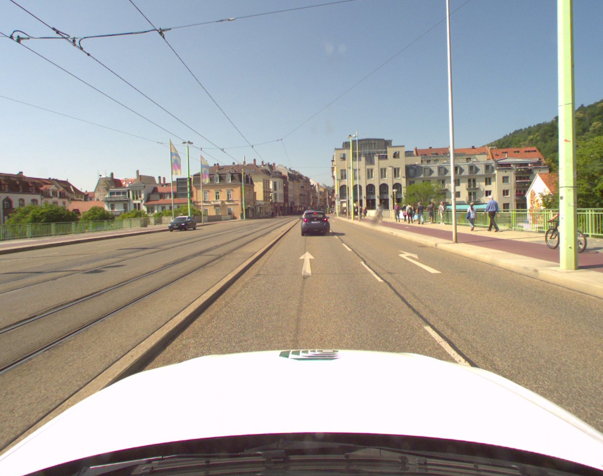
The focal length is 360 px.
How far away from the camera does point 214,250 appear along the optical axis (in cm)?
1391

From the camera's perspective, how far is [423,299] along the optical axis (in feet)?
20.3

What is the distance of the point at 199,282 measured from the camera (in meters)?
7.55

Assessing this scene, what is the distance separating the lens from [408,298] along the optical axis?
6.24 meters

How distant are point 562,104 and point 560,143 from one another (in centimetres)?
80

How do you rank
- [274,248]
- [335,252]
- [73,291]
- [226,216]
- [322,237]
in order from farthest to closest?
[226,216] → [322,237] → [274,248] → [335,252] → [73,291]

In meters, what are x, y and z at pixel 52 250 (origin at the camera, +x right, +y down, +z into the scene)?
(-12.86, 0.60, 18.84)

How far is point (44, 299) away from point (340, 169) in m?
74.3

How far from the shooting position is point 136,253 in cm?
1377

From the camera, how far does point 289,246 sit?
15548 mm

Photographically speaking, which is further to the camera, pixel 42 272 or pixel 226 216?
pixel 226 216

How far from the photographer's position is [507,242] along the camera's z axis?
12659 millimetres

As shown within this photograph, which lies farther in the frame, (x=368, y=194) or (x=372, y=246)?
(x=368, y=194)

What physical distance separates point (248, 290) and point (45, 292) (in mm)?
3852

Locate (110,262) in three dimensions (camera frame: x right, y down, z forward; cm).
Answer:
(-597, 74, 1143)

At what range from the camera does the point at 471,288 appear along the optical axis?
6852mm

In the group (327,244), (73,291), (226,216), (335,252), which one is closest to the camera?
(73,291)

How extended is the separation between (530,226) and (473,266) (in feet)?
31.2

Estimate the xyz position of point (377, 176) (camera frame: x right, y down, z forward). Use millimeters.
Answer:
(16403, -13267, 77309)

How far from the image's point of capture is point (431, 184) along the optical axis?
70041 mm

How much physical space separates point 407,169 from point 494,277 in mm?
74846

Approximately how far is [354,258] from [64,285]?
25.2ft
